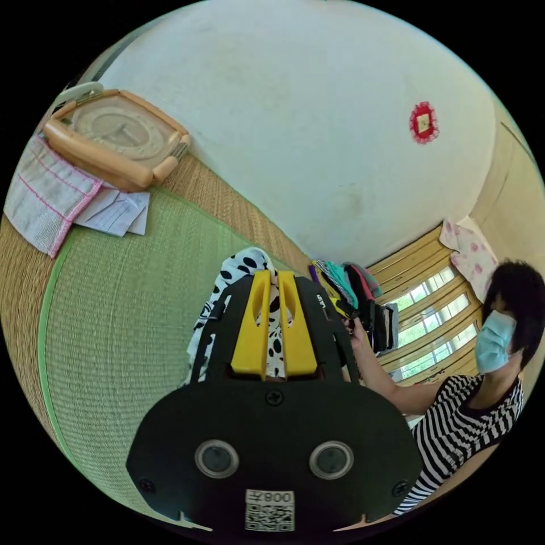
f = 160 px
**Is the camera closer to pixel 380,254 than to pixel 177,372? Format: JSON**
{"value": false}

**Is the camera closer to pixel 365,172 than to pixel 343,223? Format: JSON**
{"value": true}

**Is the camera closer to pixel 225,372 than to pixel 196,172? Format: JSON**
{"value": true}

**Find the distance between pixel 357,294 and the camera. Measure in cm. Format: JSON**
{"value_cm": 140.5}

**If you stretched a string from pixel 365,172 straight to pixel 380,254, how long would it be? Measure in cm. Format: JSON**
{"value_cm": 121.8}

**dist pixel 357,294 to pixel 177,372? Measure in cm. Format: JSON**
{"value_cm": 154.1}

